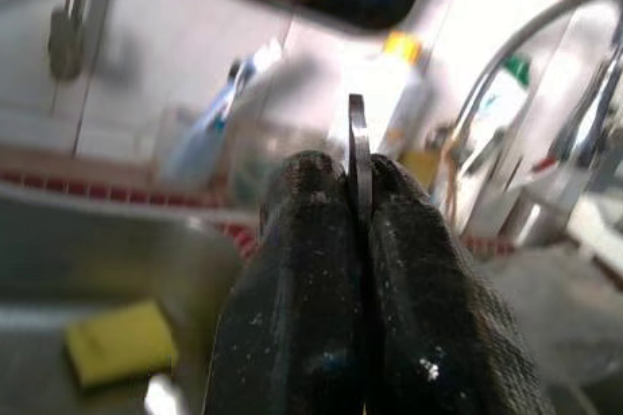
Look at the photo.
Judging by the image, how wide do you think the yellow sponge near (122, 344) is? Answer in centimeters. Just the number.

9

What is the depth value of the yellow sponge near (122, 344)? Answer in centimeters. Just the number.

52

